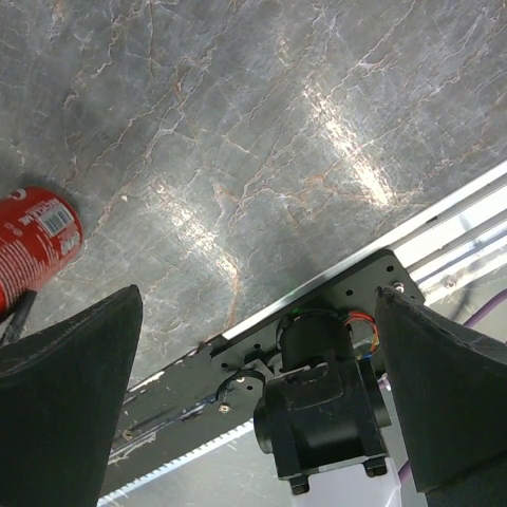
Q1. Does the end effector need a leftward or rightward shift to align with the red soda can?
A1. Left

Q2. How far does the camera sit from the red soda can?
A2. 0.240 m

